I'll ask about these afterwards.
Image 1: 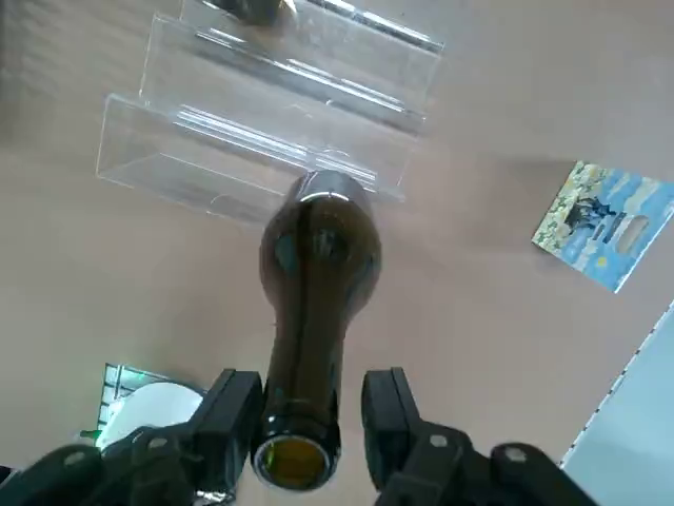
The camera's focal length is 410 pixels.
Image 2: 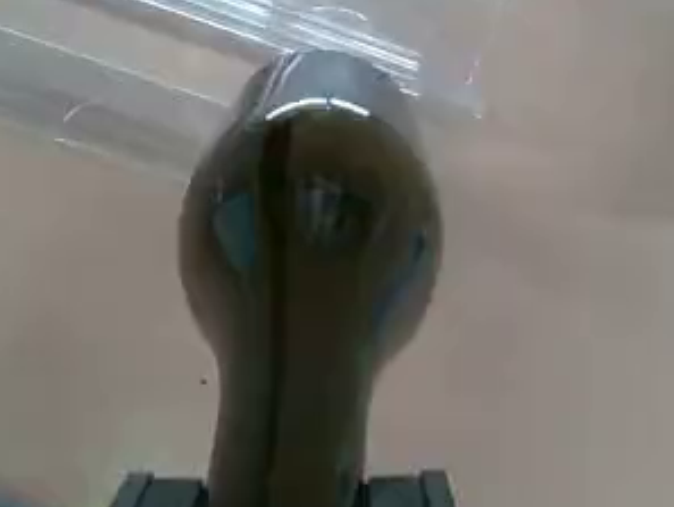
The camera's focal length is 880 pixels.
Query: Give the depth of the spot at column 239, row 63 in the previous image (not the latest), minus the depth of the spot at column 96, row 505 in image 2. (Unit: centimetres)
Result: -15.9 cm
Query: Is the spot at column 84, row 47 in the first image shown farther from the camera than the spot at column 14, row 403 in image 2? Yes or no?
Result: no
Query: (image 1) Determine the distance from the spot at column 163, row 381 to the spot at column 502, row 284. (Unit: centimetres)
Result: 53.6 cm
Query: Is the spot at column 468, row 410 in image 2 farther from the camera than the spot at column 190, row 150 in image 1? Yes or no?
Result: yes
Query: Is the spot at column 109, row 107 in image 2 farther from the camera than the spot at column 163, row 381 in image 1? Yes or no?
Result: no
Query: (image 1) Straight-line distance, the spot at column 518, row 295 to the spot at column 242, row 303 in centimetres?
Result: 40.2 cm
